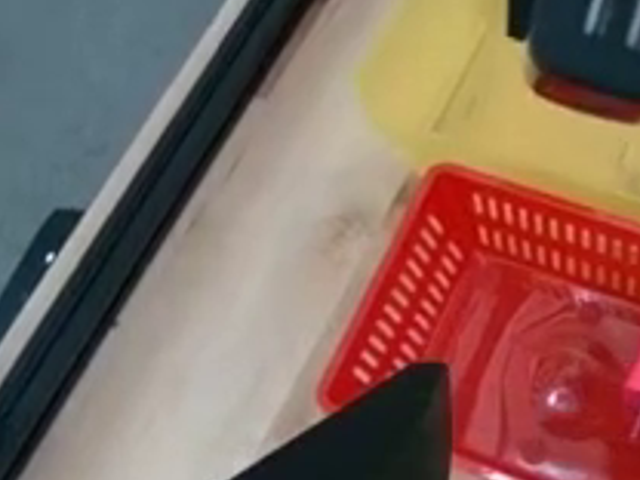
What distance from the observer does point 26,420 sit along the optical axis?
0.474 m

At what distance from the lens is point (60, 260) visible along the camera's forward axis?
0.505 m

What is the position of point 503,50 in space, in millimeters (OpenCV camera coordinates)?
(93, -96, 499)

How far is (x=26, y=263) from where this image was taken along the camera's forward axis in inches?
59.88

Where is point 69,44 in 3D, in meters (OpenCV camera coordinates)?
(-0.370, -0.302, 1.675)

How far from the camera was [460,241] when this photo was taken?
44.2cm

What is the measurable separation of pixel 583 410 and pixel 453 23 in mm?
203

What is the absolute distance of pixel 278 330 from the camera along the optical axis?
0.468m

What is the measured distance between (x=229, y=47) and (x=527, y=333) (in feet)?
0.708

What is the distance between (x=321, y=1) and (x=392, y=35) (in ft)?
0.330

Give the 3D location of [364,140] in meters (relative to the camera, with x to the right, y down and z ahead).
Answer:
(0.024, -0.049, 0.499)

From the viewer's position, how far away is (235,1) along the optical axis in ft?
1.781

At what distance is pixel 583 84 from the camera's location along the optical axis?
183mm

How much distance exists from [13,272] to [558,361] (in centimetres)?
121.4

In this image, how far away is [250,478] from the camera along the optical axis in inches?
3.18

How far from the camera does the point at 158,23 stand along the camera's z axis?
1645mm
